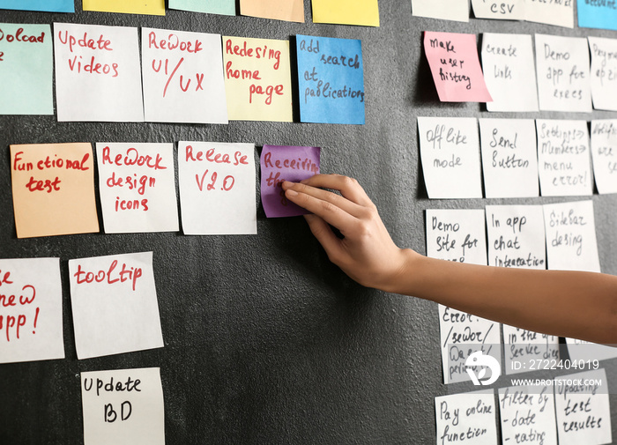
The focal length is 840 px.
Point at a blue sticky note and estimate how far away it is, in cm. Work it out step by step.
Pixel: (330, 80)
Edge pixels: (323, 37), (338, 122)
Span in pixels = √((338 − 323)² + (122 − 37)²) = 86 px
True span ≈ 8.0 cm
Distance from the camera = focal length × true span / span in pixels = 840 × 8.0 / 86 = 78.1 cm
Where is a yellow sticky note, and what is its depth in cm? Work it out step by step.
Pixel: (53, 189)
Edge pixels: (44, 144), (62, 233)
Span in pixels = √((62 − 44)² + (233 − 144)²) = 91 px
True span ≈ 7.5 cm
Distance from the camera = focal length × true span / span in pixels = 840 × 7.5 / 91 = 69.2 cm
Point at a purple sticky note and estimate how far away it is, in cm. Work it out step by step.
Pixel: (285, 171)
Edge pixels: (269, 217), (296, 147)
Span in pixels = √((296 − 269)² + (217 − 147)²) = 75 px
True span ≈ 6.7 cm
Distance from the camera = focal length × true span / span in pixels = 840 × 6.7 / 75 = 75.0 cm
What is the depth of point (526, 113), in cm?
85.8
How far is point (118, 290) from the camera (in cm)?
70.0
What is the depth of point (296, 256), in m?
0.760
